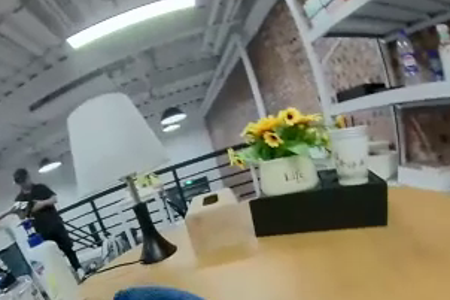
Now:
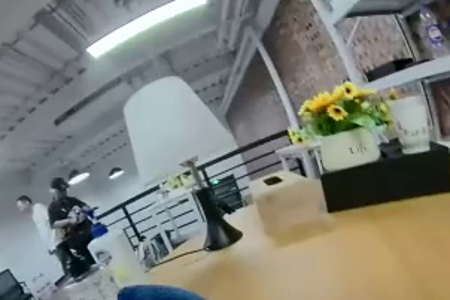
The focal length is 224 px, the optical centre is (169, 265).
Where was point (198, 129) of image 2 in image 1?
[135, 146]
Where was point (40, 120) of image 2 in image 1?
[16, 104]
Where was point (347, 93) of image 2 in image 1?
[288, 119]
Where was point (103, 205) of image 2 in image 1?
[72, 196]
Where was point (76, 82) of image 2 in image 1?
[56, 70]
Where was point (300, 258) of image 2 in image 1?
[211, 283]
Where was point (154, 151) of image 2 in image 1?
[93, 164]
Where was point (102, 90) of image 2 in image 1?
[81, 80]
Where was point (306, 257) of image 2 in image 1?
[217, 282]
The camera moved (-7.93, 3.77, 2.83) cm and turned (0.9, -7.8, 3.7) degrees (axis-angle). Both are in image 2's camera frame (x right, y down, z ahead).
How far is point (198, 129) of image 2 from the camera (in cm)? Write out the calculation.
In image 1: (135, 146)
Lens distortion: too large to triangulate
Estimated depth ≈ 36.9 cm
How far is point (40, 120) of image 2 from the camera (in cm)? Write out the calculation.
In image 1: (16, 104)
Lens distortion: too large to triangulate
Estimated depth ≈ 283.1 cm
